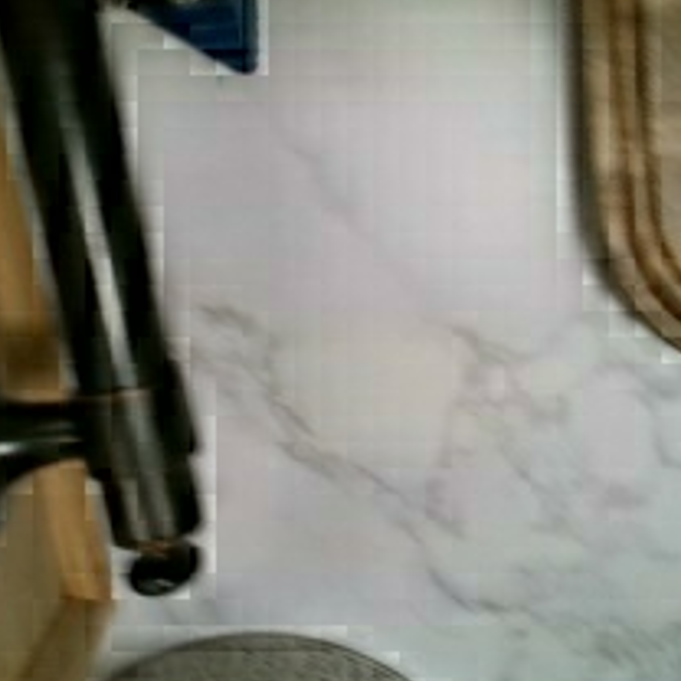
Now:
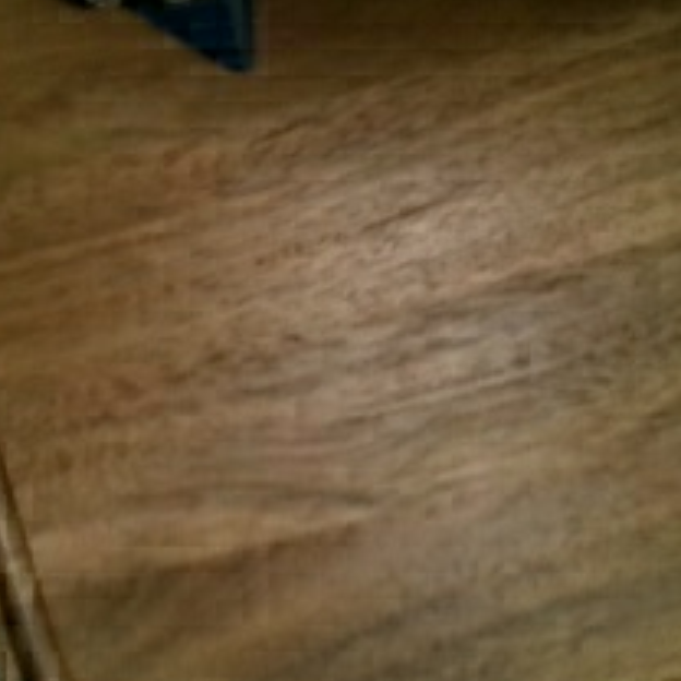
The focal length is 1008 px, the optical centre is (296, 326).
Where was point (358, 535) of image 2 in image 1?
out of view
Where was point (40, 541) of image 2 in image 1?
[656, 127]
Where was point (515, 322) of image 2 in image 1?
out of view
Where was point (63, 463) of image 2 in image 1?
out of view
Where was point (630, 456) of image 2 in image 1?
out of view
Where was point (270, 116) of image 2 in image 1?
out of view
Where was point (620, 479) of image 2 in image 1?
out of view
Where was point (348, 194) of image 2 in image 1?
out of view
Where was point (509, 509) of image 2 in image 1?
out of view
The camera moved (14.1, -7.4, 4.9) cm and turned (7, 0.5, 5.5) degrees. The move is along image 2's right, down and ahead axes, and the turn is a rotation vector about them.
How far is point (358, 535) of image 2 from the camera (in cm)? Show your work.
In image 1: out of view, so can't triangulate
Estimated depth ≈ 21.5 cm
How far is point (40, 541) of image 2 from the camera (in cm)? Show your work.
In image 1: (656, 127)
Lens distortion: small
With the camera's turn undone = (656, 127) rotated by (-7, -0.5, -5.5) degrees = (625, 221)
Shift in x = 625 − 40 = 585 px
Pixels from centre = 625 − 296 = 329 px
Depth = (focal length × move right − pixels from centre × move ahead) / shift = (1008 × 14.1 − 329 × 4.9) / 585 = (14212.8 − 1612.1) / 585 = 12600.7 / 585 = 21.5 cm
